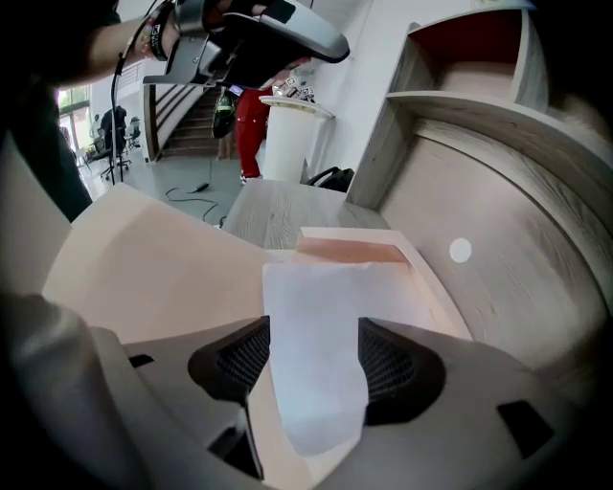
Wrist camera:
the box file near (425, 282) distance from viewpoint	8.4 inches
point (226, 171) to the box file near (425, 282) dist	77.9 inches
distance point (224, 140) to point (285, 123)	59.2 inches
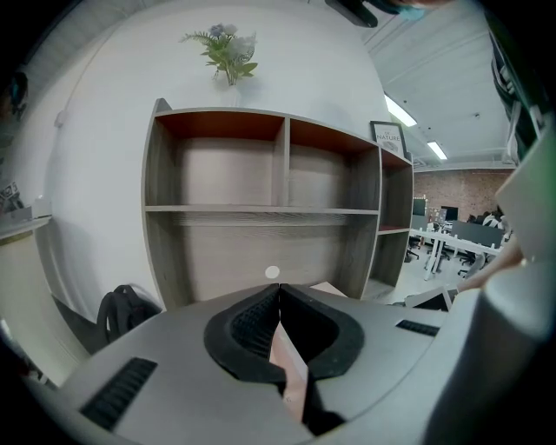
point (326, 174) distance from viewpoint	17.2 inches
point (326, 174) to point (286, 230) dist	9.7 inches
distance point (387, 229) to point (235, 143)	23.9 inches
